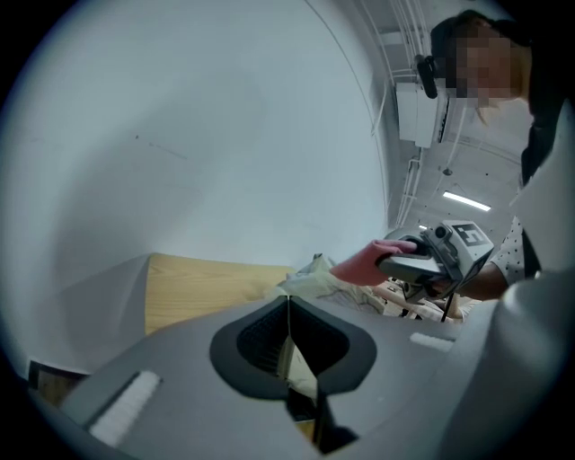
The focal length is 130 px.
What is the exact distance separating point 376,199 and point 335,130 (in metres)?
1.60

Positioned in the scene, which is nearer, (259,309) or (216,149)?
(259,309)

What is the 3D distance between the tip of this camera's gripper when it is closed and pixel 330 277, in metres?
0.16

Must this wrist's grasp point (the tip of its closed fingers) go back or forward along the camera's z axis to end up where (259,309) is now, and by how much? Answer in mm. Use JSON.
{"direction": "back", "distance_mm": 25}

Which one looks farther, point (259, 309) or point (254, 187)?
point (254, 187)

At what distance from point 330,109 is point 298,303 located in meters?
0.85

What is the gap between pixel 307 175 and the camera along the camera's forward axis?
586 millimetres

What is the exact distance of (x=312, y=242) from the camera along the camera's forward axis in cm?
78.9

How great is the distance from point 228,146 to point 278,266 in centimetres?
52.2

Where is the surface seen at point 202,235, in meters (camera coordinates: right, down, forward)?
(-0.242, 0.019, 0.352)

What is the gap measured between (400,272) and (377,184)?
6.552 feet

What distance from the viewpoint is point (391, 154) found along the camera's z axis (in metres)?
2.05

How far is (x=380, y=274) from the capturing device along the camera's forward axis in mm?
158

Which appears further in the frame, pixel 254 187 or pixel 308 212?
pixel 308 212

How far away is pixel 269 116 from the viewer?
1.215ft

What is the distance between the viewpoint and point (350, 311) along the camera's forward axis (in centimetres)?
7.3

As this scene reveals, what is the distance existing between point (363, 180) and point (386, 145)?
50.60 inches

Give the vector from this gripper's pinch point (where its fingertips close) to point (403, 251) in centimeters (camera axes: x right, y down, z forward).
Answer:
(14.6, -2.5, 3.5)

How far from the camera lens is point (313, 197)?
662 millimetres

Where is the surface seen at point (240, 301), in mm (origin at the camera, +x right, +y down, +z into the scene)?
(-103, 159, 269)

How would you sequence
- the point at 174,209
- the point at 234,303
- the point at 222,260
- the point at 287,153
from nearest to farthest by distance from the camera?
the point at 234,303 < the point at 174,209 < the point at 222,260 < the point at 287,153

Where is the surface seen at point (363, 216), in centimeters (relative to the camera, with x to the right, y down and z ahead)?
(89.4, -15.5, 146.4)

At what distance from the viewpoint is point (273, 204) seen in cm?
50.3

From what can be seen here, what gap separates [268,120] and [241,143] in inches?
5.10

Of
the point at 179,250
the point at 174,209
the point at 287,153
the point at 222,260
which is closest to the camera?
the point at 174,209

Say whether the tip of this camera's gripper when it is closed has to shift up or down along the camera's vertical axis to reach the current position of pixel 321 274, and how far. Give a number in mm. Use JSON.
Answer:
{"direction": "down", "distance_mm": 36}

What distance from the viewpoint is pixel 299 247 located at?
2.329 ft
